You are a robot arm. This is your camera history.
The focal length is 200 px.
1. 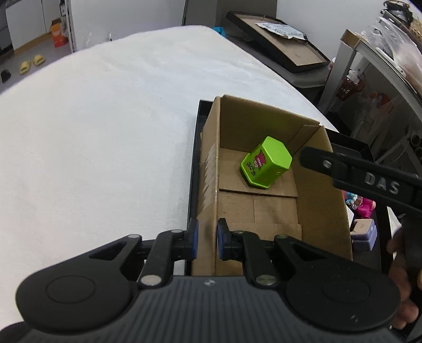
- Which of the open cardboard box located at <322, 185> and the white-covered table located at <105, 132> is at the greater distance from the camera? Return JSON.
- {"value": "white-covered table"}
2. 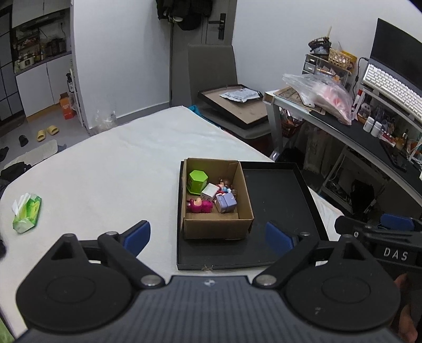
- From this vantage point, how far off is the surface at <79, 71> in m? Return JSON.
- {"value_m": 1.203}
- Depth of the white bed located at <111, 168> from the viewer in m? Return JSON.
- {"value_m": 0.643}
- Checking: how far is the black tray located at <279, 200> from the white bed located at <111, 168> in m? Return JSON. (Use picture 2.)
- {"value_m": 0.587}
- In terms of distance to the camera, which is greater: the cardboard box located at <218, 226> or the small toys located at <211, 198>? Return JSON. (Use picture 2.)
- {"value": "small toys"}
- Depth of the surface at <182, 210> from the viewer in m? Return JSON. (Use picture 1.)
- {"value_m": 0.252}
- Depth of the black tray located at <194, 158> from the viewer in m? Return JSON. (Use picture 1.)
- {"value_m": 0.265}
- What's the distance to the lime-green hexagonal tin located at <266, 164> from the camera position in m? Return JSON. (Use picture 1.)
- {"value_m": 0.237}
